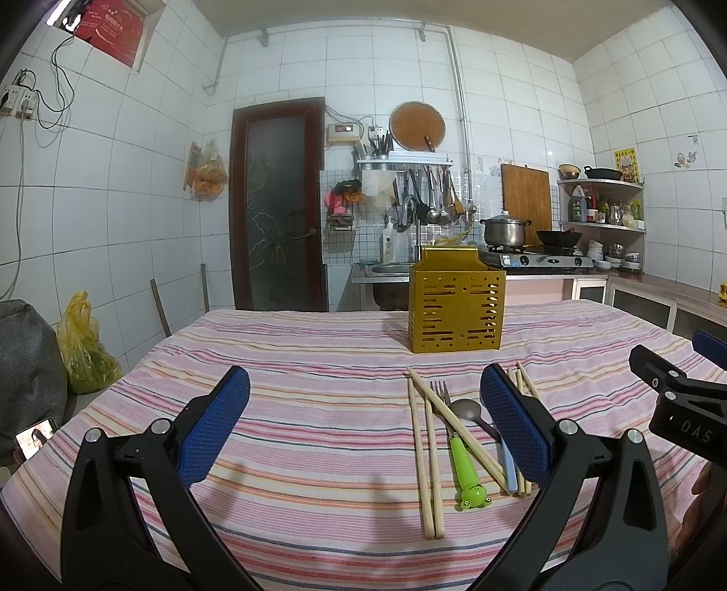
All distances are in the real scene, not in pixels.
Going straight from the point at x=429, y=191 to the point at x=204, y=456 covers 5.7 feet.
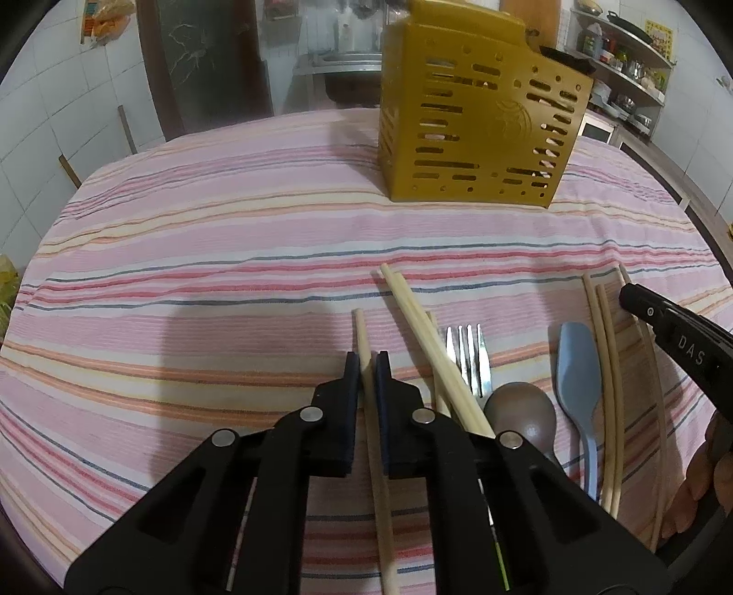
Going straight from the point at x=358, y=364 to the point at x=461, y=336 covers 0.2 feet.
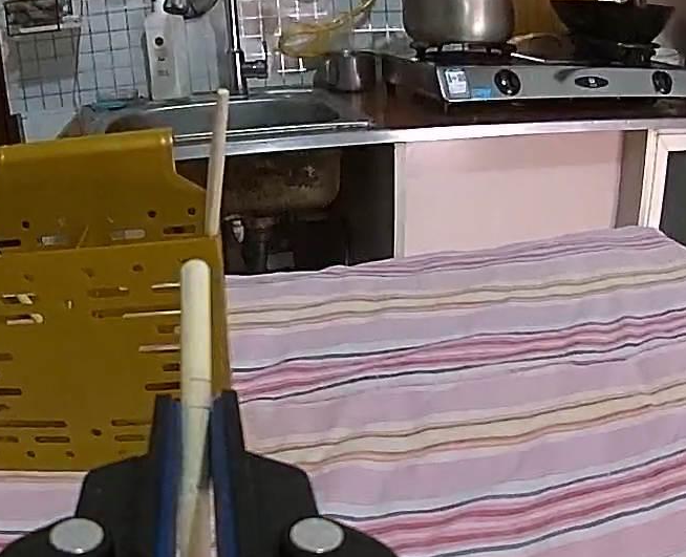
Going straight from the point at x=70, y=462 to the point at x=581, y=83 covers 4.0 feet.
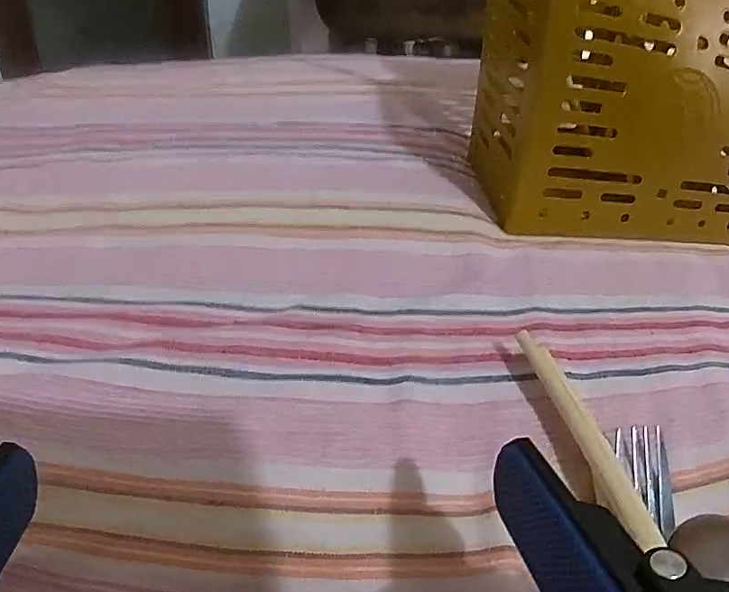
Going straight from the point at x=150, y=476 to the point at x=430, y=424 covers 0.3 feet.
